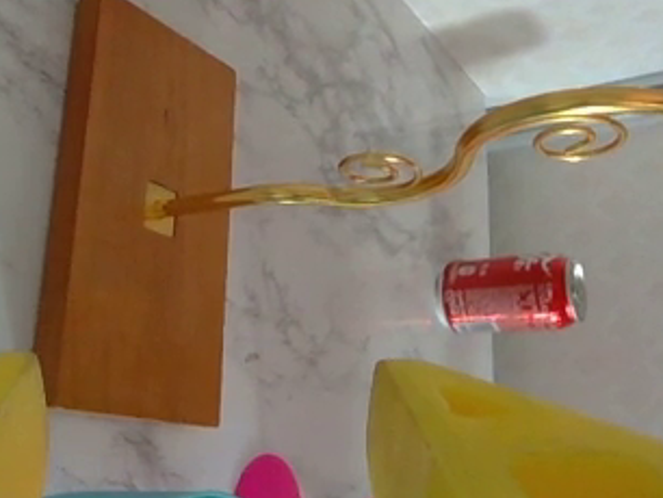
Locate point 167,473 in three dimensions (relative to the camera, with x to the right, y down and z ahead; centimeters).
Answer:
(-8.7, 11.7, 45.6)

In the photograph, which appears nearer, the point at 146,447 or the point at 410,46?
the point at 146,447

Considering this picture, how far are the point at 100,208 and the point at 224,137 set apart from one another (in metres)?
0.117

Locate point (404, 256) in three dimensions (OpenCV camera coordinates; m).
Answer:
(0.060, 0.005, 0.749)

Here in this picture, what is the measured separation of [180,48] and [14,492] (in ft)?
1.359

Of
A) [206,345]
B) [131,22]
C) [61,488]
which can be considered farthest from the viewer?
[206,345]

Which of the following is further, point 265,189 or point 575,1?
point 575,1

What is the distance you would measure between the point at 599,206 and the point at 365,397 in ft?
1.405

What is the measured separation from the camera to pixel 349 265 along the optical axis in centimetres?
66.3

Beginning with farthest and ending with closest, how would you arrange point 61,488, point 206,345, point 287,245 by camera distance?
1. point 287,245
2. point 206,345
3. point 61,488

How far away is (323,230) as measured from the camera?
63.2 centimetres

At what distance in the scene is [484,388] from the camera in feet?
0.289

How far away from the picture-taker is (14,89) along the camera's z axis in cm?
38.4

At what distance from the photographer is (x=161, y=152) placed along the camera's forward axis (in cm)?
44.5

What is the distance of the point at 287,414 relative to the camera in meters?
0.563

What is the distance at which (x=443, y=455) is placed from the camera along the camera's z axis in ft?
0.242

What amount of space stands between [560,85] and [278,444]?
0.599 meters

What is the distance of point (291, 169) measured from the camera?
604 mm

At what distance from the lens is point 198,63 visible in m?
0.483

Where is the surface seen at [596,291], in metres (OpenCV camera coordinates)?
(0.269, 0.040, 0.933)

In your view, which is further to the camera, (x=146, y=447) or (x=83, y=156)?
(x=146, y=447)

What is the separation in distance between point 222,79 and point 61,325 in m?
0.194

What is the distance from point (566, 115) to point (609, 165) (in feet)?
2.249
